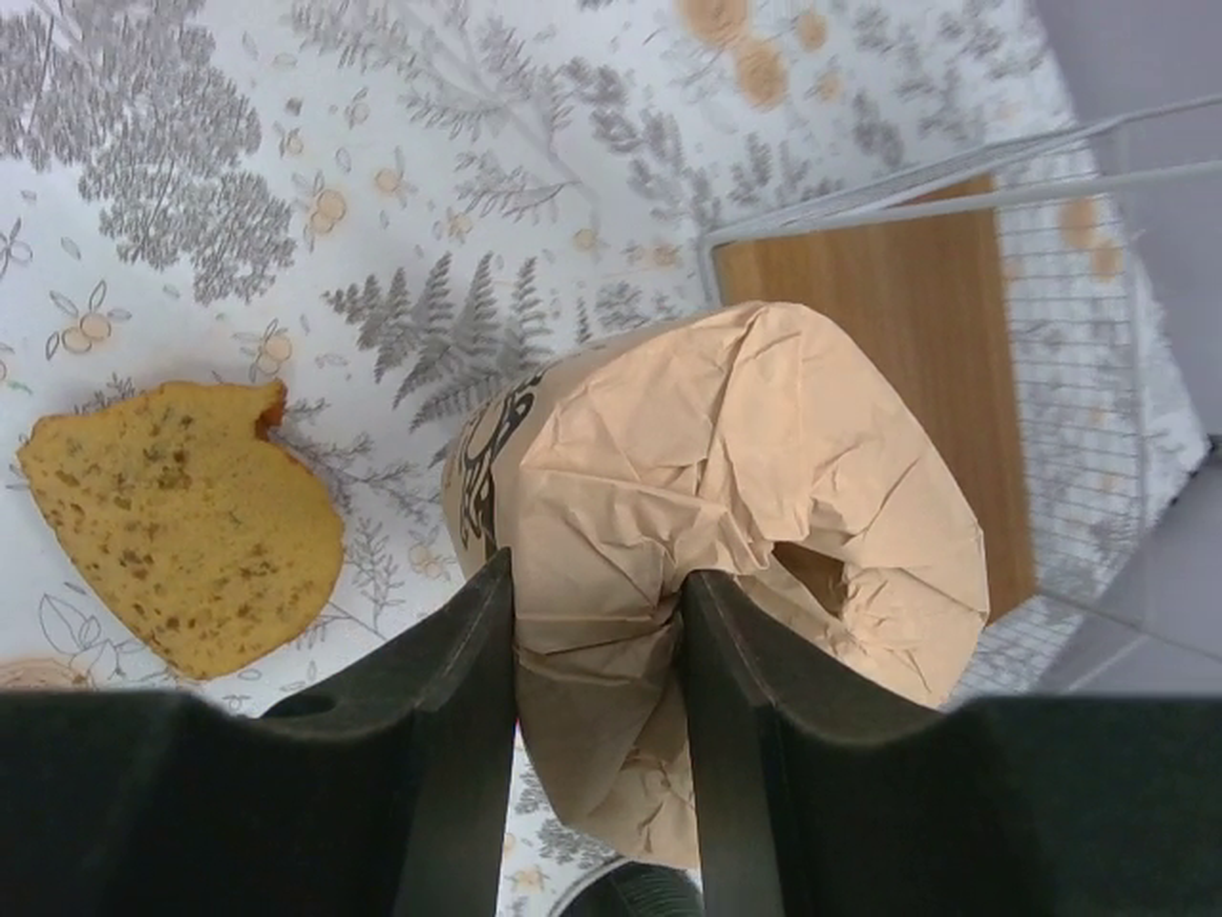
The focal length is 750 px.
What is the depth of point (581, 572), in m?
0.126
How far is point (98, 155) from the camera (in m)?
0.259
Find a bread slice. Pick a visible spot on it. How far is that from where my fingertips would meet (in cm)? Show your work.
Where the fingertips would meet: pixel (604, 563), depth ≈ 14.9 cm
Bread slice: pixel (205, 535), depth ≈ 27.4 cm
Ahead = object depth - fingertip depth = 27.4 - 14.9 = 12.5 cm
Right of the fingertips ≈ -14.8 cm
Down from the fingertips ≈ 0.6 cm
Total distance = √(ahead² + right² + down²) = √(12.5² + (-14.8)² + 0.6²) = 19.4 cm
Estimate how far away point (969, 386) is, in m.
0.444
